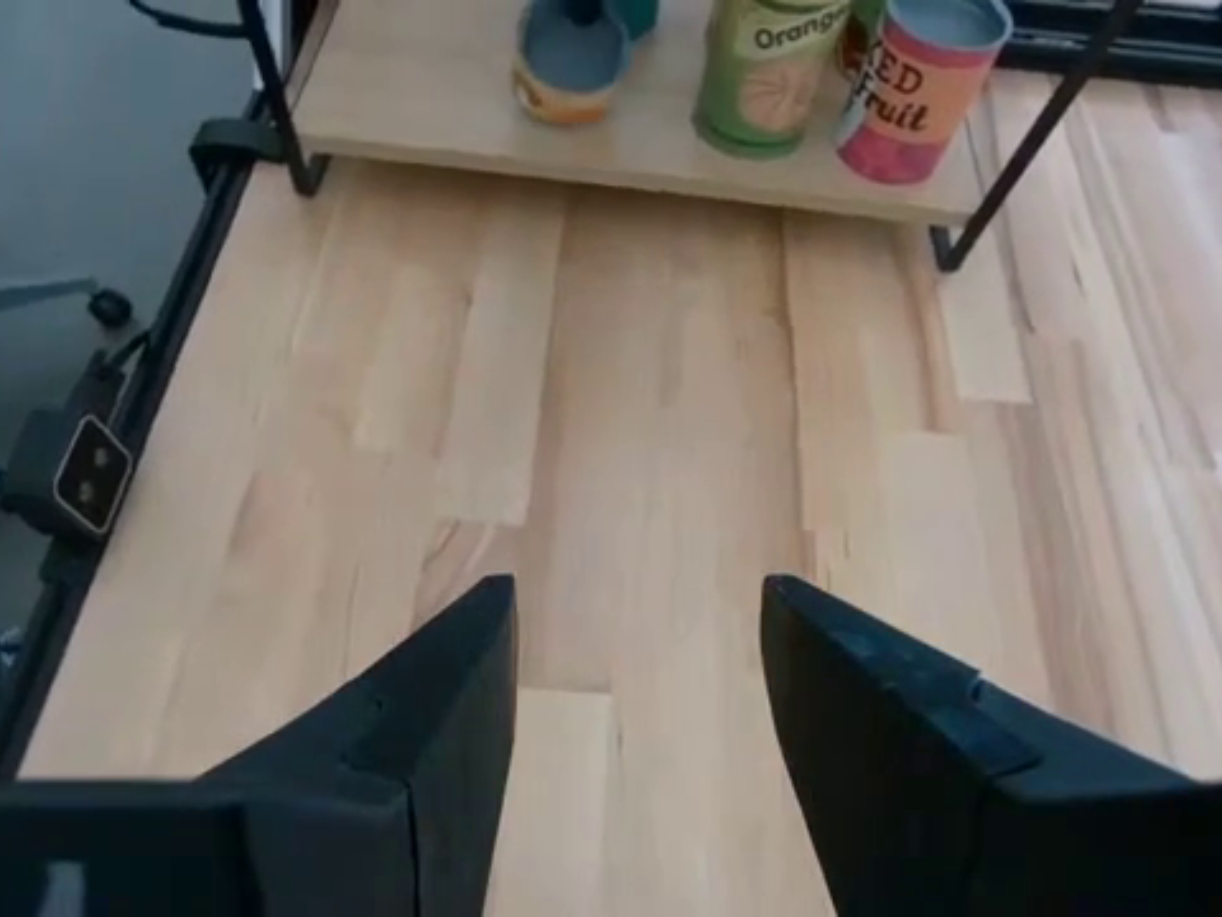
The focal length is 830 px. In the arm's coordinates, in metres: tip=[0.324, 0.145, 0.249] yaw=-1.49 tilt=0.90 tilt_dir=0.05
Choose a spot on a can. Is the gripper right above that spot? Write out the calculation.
Can: at (930, 54)
Where the gripper would land: (568, 848)
Offset right in the picture ~ 0.176 m
Offset up in the picture ~ 0.351 m
Picture right, in the arm's axes = (cos(yaw), sin(yaw)) = (cos(-1.49), sin(-1.49)) = (0.081, -0.997)
Picture up, in the arm's axes = (-sin(yaw), cos(yaw)) = (0.997, 0.081)
Move = offset right * picture right + offset up * picture up = 0.176 * (0.081, -0.997) + 0.351 * (0.997, 0.081) = (0.364, -0.147) m
Target = tip + move = (0.324, 0.145) + (0.364, -0.147) = (0.688, -0.002) m
Distance to move = sqrt(0.364**2 + (-0.147)**2) = 0.393 m
Lined up (within 0.02 m)? 0.393 >= 0.02, so no
